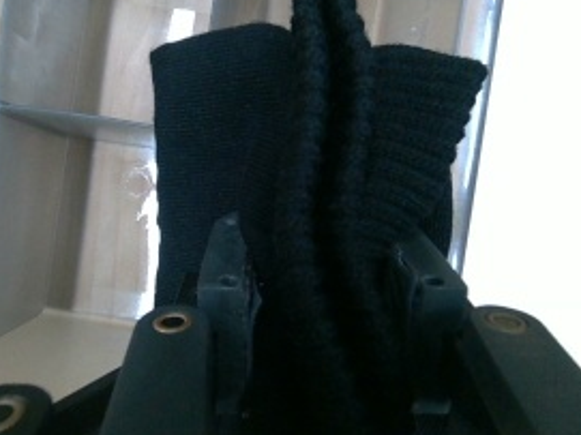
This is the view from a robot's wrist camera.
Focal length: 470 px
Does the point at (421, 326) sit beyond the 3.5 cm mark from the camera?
Yes.
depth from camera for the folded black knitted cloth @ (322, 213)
~9.0 cm.
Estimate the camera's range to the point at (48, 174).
~16.4 cm.
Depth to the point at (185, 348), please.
~6.5 cm.
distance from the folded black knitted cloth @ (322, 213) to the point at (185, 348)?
~3.8 cm.
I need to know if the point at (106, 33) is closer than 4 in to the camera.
No.
